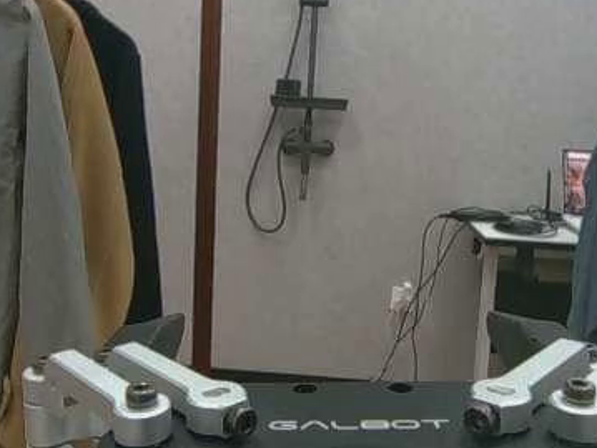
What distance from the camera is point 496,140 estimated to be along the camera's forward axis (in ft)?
7.93

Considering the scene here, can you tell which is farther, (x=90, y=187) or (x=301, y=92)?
(x=301, y=92)

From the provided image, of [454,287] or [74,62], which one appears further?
[454,287]

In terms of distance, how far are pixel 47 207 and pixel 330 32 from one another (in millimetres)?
1704

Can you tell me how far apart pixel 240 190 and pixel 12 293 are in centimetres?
157.3

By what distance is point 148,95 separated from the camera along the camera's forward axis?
8.013 feet

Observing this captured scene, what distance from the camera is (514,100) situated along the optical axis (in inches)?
94.00

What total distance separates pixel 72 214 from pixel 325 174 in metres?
1.63

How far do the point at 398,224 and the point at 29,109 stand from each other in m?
1.77

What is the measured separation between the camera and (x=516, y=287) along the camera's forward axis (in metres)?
2.18

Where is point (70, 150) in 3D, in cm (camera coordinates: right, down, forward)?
(-33.7, -10.9, 96.5)

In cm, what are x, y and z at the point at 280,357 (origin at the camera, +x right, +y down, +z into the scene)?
(-7.1, 51.8, 261.5)

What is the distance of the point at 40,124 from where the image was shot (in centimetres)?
89.9

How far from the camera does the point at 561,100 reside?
7.796 feet

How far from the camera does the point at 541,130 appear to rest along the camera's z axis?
7.875 feet

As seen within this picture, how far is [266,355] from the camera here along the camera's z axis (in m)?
2.62

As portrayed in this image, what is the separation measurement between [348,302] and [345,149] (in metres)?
0.59

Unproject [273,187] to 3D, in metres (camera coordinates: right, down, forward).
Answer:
(-0.095, -0.142, 2.502)

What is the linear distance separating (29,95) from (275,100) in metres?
1.46

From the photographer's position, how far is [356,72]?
2.41 meters

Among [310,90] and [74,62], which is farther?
[310,90]
